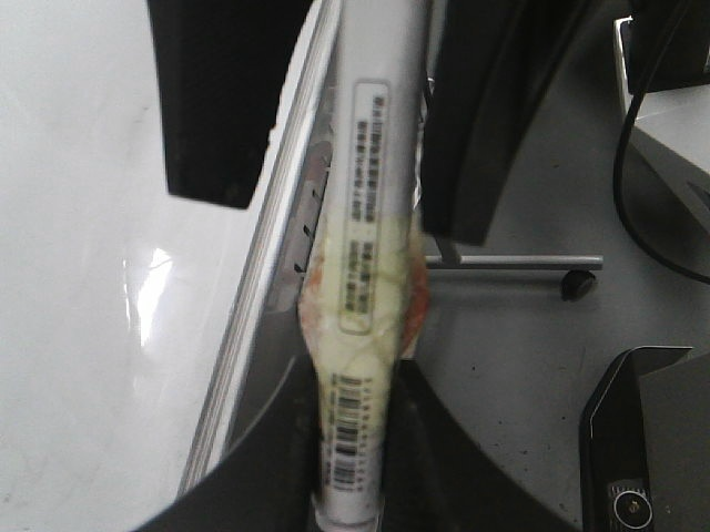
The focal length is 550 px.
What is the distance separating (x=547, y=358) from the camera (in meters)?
1.019

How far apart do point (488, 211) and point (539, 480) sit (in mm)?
963

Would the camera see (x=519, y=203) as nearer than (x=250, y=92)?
No

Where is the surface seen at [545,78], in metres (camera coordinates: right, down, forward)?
(0.027, -0.024, 0.079)

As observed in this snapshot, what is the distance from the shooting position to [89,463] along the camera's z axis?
268mm

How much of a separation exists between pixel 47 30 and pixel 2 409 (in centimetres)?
21.2

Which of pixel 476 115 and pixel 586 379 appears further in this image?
pixel 586 379

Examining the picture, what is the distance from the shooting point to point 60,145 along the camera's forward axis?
0.305 m

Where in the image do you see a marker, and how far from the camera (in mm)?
[372,222], 86 mm

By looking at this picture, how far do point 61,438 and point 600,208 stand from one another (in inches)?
44.32

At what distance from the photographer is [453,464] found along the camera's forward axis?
0.247 feet

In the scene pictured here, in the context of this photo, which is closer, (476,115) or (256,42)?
(476,115)

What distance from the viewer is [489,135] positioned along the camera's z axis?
3.28 inches

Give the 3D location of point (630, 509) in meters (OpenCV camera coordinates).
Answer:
(0.377, 0.364, 0.756)

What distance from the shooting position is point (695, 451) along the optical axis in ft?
2.136

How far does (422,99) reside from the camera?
0.281 feet

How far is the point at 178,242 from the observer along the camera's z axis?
32.2 cm

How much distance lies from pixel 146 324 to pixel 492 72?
0.879 ft
